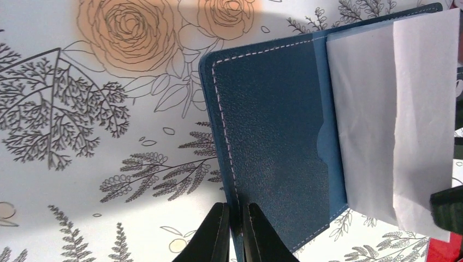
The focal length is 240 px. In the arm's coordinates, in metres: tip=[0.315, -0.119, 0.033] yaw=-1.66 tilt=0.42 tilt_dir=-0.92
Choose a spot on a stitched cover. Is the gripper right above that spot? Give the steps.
Stitched cover: pixel (267, 125)
Where the gripper would land: (231, 207)
Error right in the image ≈ 0.018 m
Error up in the image ≈ 0.035 m
Image right, in the arm's axes = (cos(yaw), sin(yaw)) = (cos(-1.66), sin(-1.66)) = (-0.089, -0.996)
Image up, in the arm's axes = (-sin(yaw), cos(yaw)) = (0.996, -0.089)
Move = error right × image right + error up × image up = 0.018 × (-0.089, -0.996) + 0.035 × (0.996, -0.089) = (0.033, -0.021) m
Goal = tip + move = (0.315, -0.119) + (0.033, -0.021) = (0.348, -0.140) m
Length of the move = √(0.033² + (-0.021)²) = 0.039 m
Lined up (within 0.02 m)? 0.039 ≥ 0.02, so no
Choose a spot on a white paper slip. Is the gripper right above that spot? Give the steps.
White paper slip: pixel (398, 120)
Where the gripper would land: (231, 207)
Error right in the image ≈ 0.069 m
Error up in the image ≈ 0.036 m
Image right, in the arm's axes = (cos(yaw), sin(yaw)) = (cos(-1.66), sin(-1.66)) = (-0.089, -0.996)
Image up, in the arm's axes = (-sin(yaw), cos(yaw)) = (0.996, -0.089)
Move = error right × image right + error up × image up = 0.069 × (-0.089, -0.996) + 0.036 × (0.996, -0.089) = (0.030, -0.072) m
Goal = tip + move = (0.315, -0.119) + (0.030, -0.072) = (0.345, -0.191) m
Length of the move = √(0.030² + (-0.072)²) = 0.078 m
Lined up (within 0.02 m)? 0.078 ≥ 0.02, so no
